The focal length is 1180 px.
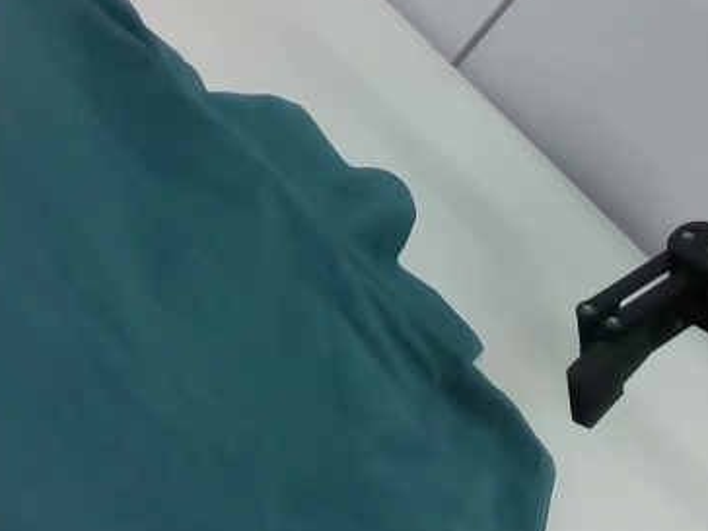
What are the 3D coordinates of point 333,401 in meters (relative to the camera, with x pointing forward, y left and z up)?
(0.425, 0.007, -0.049)

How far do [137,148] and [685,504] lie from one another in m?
0.301

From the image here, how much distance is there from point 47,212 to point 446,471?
0.170m

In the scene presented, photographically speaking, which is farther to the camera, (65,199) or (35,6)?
(35,6)

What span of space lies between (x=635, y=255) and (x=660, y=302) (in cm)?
44.3

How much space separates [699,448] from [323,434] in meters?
0.282

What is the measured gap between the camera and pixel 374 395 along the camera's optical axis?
1.451 feet

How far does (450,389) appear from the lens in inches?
18.75

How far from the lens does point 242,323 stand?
42.3cm

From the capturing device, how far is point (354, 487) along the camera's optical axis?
39.8 cm

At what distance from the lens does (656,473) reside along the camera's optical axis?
0.558 metres

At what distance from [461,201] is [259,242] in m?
0.209

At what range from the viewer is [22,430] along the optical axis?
12.75 inches

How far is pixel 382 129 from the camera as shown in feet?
2.137

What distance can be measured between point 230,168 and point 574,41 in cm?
36.7

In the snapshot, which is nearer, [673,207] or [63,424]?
[63,424]

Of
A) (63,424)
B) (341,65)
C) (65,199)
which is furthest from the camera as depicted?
(341,65)

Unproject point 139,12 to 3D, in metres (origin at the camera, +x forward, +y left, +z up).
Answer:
(0.562, 0.100, 0.117)

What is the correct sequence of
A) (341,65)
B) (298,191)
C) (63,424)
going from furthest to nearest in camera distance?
(341,65) > (298,191) > (63,424)

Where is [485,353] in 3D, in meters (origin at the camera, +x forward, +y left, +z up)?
(0.536, -0.060, -0.040)

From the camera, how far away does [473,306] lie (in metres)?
0.565

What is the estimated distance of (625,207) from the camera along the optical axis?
2.620 feet
